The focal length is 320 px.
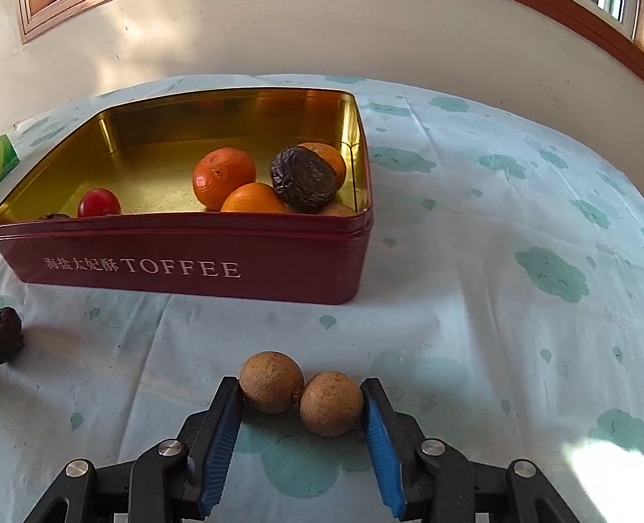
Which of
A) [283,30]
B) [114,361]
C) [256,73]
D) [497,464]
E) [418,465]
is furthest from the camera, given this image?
[256,73]

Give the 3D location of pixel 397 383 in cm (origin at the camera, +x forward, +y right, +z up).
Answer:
(12.7, 3.2, -5.1)

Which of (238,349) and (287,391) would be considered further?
(238,349)

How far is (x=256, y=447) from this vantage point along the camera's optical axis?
10.5 centimetres

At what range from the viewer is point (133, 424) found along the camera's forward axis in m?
0.104

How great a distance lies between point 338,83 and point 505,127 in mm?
243

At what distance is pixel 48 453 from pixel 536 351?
0.247 m

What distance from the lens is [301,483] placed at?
0.097 meters

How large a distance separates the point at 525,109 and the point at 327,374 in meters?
0.667

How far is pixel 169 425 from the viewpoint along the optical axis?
4.21 inches

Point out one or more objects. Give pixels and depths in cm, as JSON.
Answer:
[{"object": "red toffee tin", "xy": [196, 273], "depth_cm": 14.1}, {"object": "small red fruit", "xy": [98, 203], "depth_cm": 16.6}, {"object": "dark wrinkled fruit", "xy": [303, 179], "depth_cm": 15.9}]

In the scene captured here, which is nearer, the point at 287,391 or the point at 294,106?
the point at 287,391

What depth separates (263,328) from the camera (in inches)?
5.61

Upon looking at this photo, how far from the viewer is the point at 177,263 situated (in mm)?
136

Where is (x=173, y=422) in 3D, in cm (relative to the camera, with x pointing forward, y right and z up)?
(10.8, -5.9, -6.3)

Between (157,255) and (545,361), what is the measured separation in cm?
20.1

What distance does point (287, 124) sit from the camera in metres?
0.262

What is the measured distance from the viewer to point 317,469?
0.331 ft
